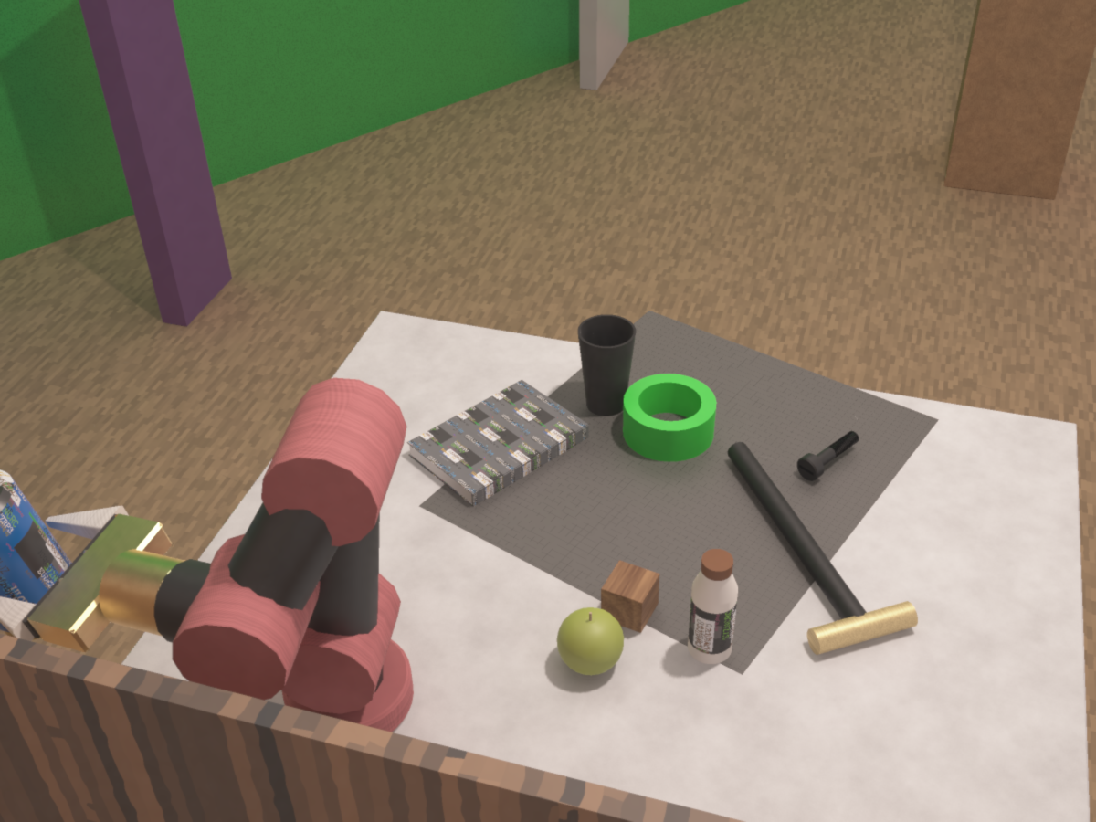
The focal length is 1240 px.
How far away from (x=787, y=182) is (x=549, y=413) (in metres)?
2.459

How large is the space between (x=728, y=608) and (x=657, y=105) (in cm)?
326.2

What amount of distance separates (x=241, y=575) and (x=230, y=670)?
76 mm

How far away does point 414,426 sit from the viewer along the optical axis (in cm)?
153.3

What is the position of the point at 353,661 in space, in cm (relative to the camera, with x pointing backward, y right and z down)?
(-108.6, -17.1, 22.0)

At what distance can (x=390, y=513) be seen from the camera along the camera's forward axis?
1.410 m

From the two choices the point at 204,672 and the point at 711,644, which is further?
the point at 711,644

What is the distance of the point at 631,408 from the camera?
1473 mm

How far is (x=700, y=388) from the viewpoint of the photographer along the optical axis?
1.501 meters

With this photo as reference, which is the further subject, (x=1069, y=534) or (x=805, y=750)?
(x=1069, y=534)

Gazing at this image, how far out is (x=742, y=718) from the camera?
3.862ft

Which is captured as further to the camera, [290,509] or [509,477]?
[509,477]

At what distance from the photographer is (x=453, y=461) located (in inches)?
56.95

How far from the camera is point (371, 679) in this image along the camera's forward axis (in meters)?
1.098

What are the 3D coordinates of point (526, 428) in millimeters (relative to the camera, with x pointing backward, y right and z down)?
(-1491, -26, 21)

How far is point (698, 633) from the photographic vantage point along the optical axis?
1.209m

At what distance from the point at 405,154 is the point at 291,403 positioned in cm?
129.0
